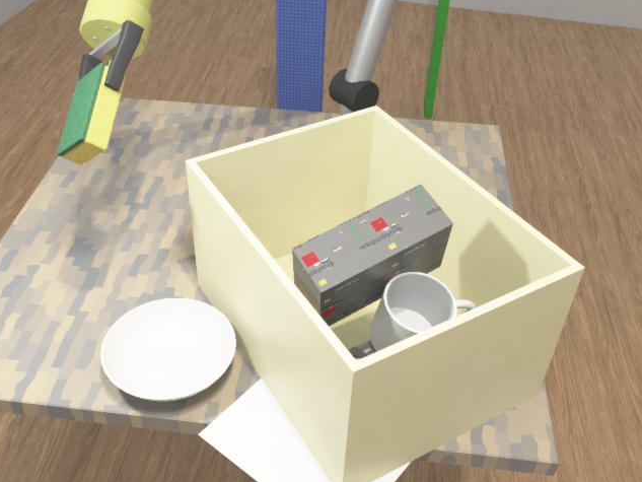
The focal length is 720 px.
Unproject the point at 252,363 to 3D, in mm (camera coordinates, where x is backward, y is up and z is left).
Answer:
(-950, -163, 92)

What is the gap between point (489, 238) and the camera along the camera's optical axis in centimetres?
90.3

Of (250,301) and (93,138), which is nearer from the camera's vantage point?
(93,138)

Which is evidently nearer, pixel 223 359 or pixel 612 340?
pixel 223 359

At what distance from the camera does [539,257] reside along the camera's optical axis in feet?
2.74

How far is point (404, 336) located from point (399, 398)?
0.272 ft

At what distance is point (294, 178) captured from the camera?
1.03 m

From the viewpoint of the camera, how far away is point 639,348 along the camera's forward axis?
2089mm

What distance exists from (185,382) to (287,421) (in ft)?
0.47

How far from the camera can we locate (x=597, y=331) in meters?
2.13

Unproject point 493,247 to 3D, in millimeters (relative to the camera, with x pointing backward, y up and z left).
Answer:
(-902, -8, -214)

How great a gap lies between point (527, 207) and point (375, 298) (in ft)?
6.12

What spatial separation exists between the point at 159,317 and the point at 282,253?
0.23 m

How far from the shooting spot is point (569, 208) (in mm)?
2591

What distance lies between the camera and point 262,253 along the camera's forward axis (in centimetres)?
79.1

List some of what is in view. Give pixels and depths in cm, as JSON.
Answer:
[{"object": "sponge", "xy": [89, 118], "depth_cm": 82.0}, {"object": "bowl", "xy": [168, 349], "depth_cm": 96.1}, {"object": "mug", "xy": [412, 308], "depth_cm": 89.6}, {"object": "box", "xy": [370, 254], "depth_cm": 78.5}]

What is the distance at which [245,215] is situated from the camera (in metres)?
1.02

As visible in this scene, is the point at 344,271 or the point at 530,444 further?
the point at 530,444
